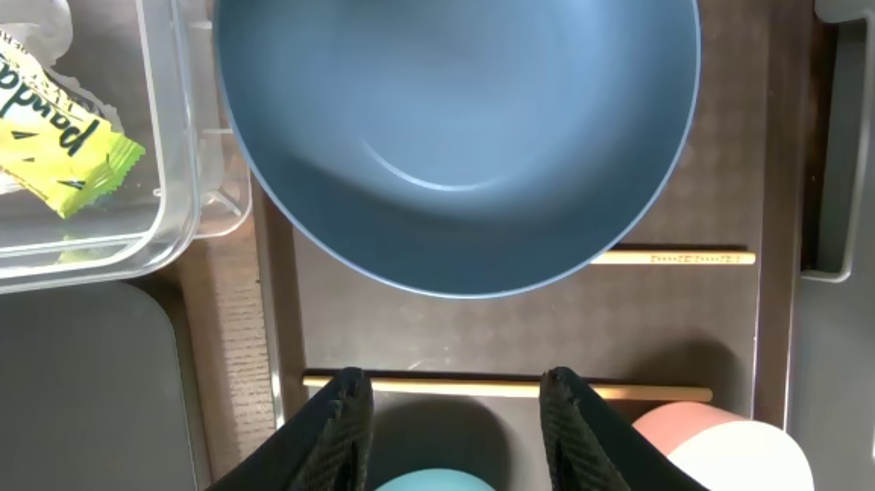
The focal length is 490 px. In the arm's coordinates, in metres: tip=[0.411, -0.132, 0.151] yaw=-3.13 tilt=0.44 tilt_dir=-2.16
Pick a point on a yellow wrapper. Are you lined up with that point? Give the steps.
Yellow wrapper: at (47, 137)
Where the gripper would land: (382, 277)
Gap right in the image ~ -0.120 m
Gap up in the image ~ 0.054 m
Image right, in the arm's axes = (cos(yaw), sin(yaw)) = (cos(-3.13), sin(-3.13)) = (-1.000, -0.012)
Image up, in the arm's axes = (-sin(yaw), cos(yaw)) = (0.012, -1.000)
Move = gap right * image right + gap up * image up = -0.120 * (-1.000, -0.012) + 0.054 * (0.012, -1.000) = (0.121, -0.053) m
Goal = tip + move = (0.411, -0.132) + (0.121, -0.053) = (0.532, -0.185) m
Distance to move = sqrt(0.121**2 + (-0.053)**2) = 0.132 m
Lined up (within 0.02 m)? 0.132 >= 0.02, so no
